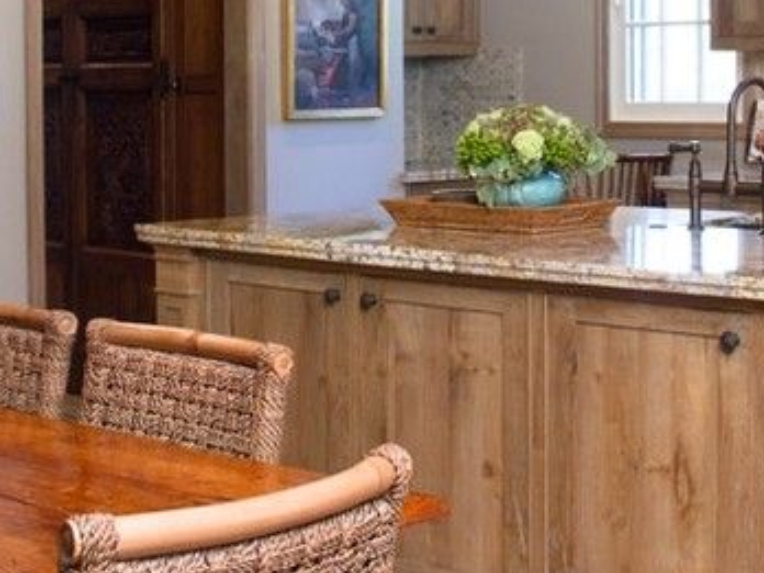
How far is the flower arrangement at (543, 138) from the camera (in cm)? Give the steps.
Opposite edges: (455, 161), (612, 152)
Real size ~ 34.5 cm
Size in the image = sqrt((612 - 455)**2 + (161 - 152)**2) = 157 px
Focal length ~ 1860 px
Distance = focal length * real size / size in the image = 1860 * 34.5 / 157 = 408.7 cm
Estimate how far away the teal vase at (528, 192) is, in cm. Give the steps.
Opposite edges: (479, 199), (569, 186)
Real size ~ 20.0 cm
Size in the image = sqrt((569 - 479)**2 + (199 - 186)**2) = 91 px
Distance = focal length * real size / size in the image = 1860 * 20.0 / 91 = 408.8 cm
